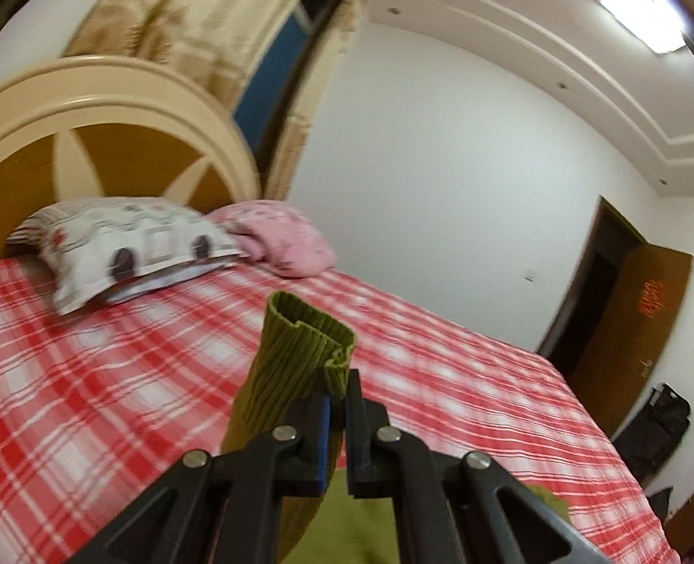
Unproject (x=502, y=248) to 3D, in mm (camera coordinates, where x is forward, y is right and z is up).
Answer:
(2068, 1242, 282)

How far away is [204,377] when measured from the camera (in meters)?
0.39

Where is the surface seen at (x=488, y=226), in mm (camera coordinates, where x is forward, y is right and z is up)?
(2040, 1104, 446)

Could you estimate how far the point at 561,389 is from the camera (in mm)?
949

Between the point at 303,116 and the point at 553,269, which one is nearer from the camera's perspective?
the point at 303,116

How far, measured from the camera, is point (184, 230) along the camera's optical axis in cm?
59.2

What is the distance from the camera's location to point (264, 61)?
1.09 m

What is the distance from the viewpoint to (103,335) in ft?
1.12

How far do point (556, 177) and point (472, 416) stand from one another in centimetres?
233.0

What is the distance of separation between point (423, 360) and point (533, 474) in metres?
0.44

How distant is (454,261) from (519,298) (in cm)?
69.7

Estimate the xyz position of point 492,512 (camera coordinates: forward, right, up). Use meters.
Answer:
(0.044, 0.034, -0.051)

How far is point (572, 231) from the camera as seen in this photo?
1960mm

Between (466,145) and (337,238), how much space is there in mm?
1260

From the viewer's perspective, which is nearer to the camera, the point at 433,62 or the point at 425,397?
the point at 425,397

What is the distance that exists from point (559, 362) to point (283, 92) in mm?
4603

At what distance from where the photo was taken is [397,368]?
0.67m

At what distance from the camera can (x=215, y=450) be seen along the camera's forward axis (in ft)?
0.89

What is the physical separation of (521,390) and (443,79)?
223.4 centimetres

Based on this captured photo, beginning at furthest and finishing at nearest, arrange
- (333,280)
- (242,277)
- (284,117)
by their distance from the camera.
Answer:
(284,117)
(333,280)
(242,277)

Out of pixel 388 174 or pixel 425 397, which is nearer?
pixel 425 397

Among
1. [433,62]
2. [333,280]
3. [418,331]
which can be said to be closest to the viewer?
[418,331]

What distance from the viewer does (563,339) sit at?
3456 mm
